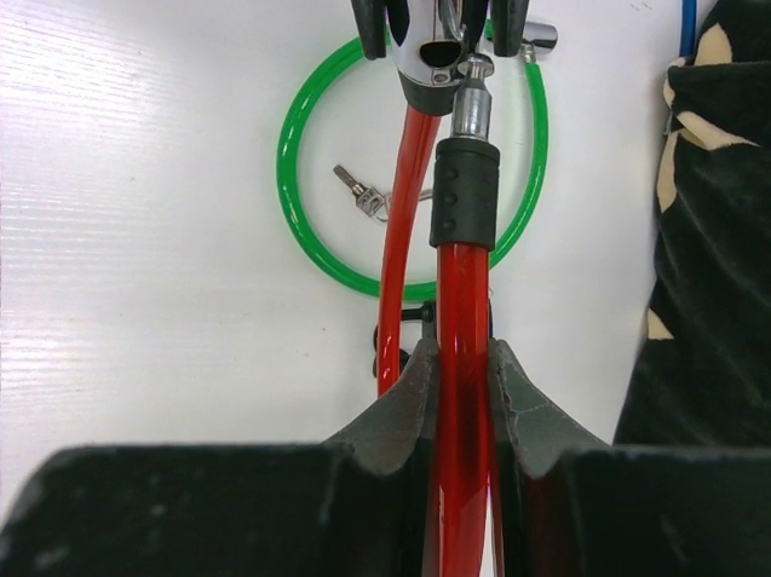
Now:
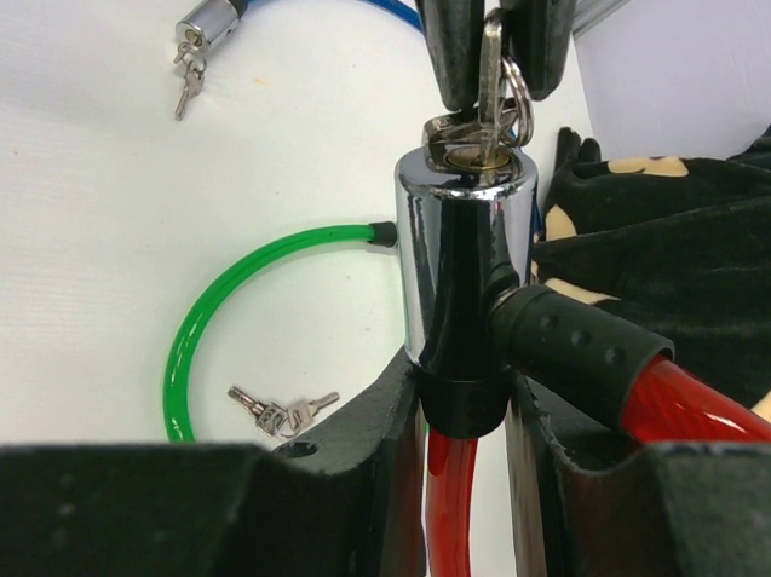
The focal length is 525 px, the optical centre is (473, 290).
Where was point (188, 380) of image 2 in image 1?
[298, 153]
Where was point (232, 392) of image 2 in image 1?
[337, 170]
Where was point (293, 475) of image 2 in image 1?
on the gripper
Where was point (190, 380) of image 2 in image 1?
[300, 153]
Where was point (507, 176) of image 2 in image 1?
moved
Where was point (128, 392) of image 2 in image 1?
[249, 152]
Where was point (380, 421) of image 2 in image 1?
on the gripper
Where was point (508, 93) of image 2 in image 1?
moved
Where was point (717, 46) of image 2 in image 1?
out of view
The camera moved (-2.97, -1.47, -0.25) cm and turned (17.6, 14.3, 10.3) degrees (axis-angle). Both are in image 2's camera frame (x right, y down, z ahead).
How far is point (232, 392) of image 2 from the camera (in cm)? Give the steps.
Match in image 1: (337, 170)
Lens distortion: small
With the camera's turn undone = (337, 170) rotated by (-17.6, -14.3, -10.3) degrees = (181, 371)
Shift in x = 181 − 232 = -51 px
Pixels from centre = 181 − 473 = -292 px
Depth = (focal length × move right − pixels from centre × move ahead) / shift = (525 × (-2.97) − (-292) × (-0.25)) / (-51) = (-1559.25 − 73) / (-51) = -1632.25 / (-51) = 32.0 cm
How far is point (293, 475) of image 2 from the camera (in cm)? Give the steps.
Match in image 1: it moves with the camera, so can't triangulate
Estimated depth ≈ 4.2 cm
